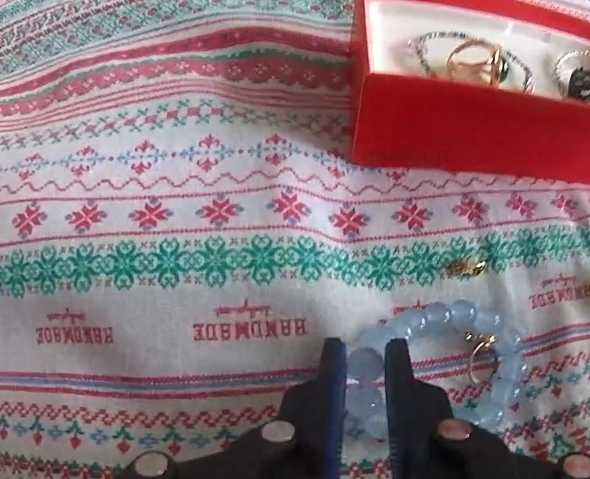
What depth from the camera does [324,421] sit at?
83 millimetres

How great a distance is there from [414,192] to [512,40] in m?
0.113

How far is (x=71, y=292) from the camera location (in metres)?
0.141

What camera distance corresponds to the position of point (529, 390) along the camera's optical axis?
0.440 feet

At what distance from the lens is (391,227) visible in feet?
0.566

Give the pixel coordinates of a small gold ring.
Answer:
(480, 360)

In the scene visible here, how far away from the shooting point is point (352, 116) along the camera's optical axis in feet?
0.632

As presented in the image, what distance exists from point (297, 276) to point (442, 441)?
88mm

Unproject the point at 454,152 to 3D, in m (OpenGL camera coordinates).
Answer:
(0.073, 0.041, -0.178)

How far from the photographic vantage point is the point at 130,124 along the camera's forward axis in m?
0.185

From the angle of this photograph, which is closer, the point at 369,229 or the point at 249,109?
the point at 369,229

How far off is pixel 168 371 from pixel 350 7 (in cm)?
23.9

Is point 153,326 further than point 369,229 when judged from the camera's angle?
No

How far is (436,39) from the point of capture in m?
0.185

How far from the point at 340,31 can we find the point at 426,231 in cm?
14.9

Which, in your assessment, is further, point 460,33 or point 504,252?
point 460,33

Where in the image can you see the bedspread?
(114,203)

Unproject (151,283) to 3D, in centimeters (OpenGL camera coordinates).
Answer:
(-5.3, -1.6, -14.5)

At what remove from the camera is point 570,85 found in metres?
0.170
